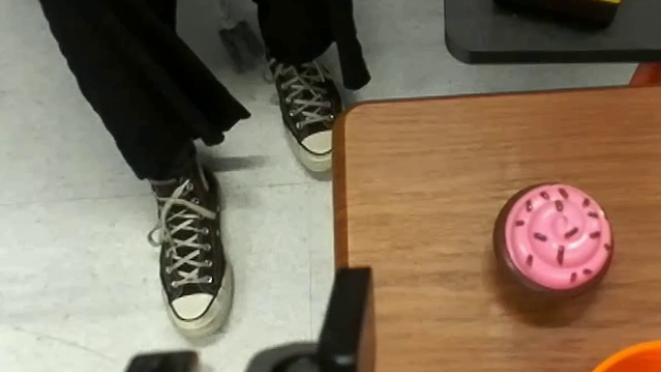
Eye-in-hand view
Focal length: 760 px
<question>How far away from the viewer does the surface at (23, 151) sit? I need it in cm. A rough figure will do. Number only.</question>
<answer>126</answer>
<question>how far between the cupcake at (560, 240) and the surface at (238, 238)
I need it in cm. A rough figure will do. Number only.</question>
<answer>91</answer>
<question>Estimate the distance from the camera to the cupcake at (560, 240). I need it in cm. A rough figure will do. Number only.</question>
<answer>29</answer>
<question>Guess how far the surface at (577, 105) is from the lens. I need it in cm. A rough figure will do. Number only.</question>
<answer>36</answer>
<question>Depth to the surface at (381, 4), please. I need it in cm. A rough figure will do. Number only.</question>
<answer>127</answer>
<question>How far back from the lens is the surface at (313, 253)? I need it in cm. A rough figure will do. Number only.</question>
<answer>114</answer>
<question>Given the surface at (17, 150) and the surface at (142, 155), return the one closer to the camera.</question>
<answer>surface at (142, 155)</answer>
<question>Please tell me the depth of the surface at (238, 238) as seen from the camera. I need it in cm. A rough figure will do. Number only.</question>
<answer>117</answer>
